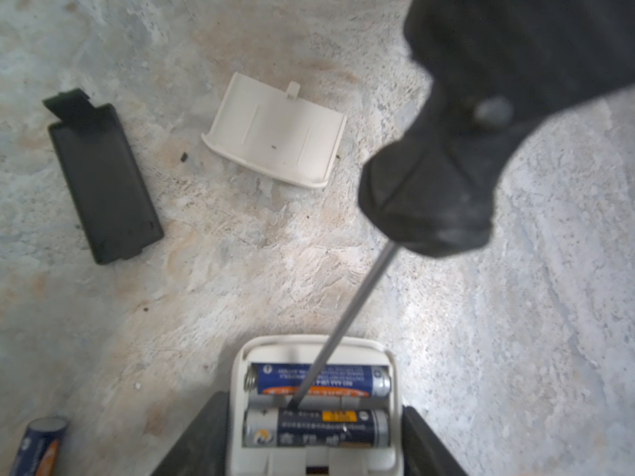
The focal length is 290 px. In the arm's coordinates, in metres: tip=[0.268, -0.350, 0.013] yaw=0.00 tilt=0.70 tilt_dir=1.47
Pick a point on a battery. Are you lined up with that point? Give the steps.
Battery: pixel (275, 426)
Going straight down, the gripper lands at: (303, 409)
Offset right in the picture ≈ -0.009 m
Offset up in the picture ≈ -0.003 m
Picture right, in the arm's axes = (cos(yaw), sin(yaw)) = (cos(0.00), sin(0.00)) = (1.000, 0.000)
Picture up, in the arm's axes = (-sin(yaw), cos(yaw)) = (0.000, 1.000)
Move = offset right * picture right + offset up * picture up = -0.009 * (1.000, 0.000) + (-0.003) * (0.000, 1.000) = (-0.009, -0.003) m
Target = tip + move = (0.268, -0.350) + (-0.009, -0.003) = (0.259, -0.353) m
Length of the move = sqrt((-0.009)^2 + (-0.003)^2) = 0.009 m
Lined up (within 0.02 m)? 0.009 < 0.02, so yes
